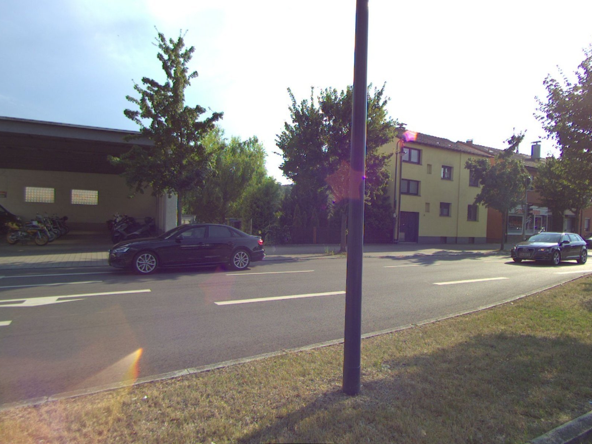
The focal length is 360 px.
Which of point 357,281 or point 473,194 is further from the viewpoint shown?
point 473,194

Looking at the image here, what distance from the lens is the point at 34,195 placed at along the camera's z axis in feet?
102

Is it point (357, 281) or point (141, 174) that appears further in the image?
point (141, 174)

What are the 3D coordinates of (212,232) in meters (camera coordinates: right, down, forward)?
(-2.66, 0.34, 11.62)

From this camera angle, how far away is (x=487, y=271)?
11.7m

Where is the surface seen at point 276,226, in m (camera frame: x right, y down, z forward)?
(-1.11, 0.27, 21.24)

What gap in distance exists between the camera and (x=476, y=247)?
23.5 m

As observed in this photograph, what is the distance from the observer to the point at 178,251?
10815 mm

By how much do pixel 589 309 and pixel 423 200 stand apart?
22.0m

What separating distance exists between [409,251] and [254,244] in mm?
10374

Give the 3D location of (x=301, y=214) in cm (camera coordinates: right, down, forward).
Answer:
(36, -47, 2254)

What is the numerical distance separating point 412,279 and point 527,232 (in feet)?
103

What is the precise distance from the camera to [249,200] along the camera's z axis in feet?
77.2

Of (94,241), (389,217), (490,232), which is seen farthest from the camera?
(490,232)

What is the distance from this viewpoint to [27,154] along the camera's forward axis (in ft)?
69.9

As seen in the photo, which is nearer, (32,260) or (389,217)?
(32,260)

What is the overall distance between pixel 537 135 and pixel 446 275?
14.7ft

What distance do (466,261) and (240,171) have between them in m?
18.4

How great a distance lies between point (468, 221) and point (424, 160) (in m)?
7.00

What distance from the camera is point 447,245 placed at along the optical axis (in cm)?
2440

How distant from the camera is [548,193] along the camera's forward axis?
1131 inches

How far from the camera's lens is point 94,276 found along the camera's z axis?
9306 mm

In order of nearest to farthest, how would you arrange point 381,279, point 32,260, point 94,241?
point 381,279 < point 32,260 < point 94,241
